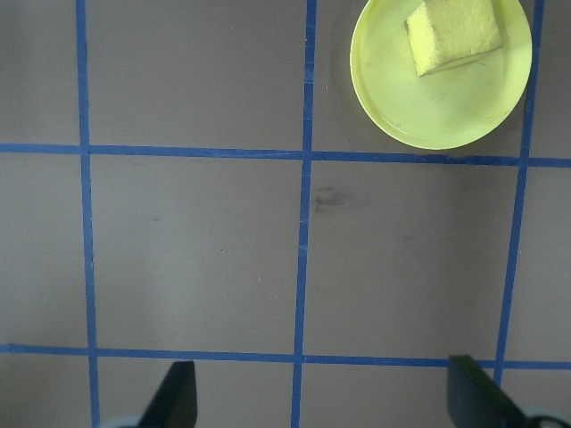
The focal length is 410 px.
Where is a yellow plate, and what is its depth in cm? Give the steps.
Position in the image: (447, 109)
Edges: (351, 74), (528, 74)
Size in pixels = 528 - 351 = 177 px
Real size ≈ 18.0 cm
Distance = focal length × real size / size in pixels = 410 × 18.0 / 177 = 41.7 cm
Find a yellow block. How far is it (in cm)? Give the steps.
Position in the image: (451, 31)
Edges: (410, 41), (495, 20)
Size in pixels = √((495 - 410)² + (41 - 20)²) = 88 px
Real size ≈ 7.8 cm
Distance = focal length × real size / size in pixels = 410 × 7.8 / 88 = 36.3 cm
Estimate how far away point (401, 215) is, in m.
0.46
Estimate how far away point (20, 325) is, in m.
0.48
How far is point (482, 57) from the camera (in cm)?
42.9
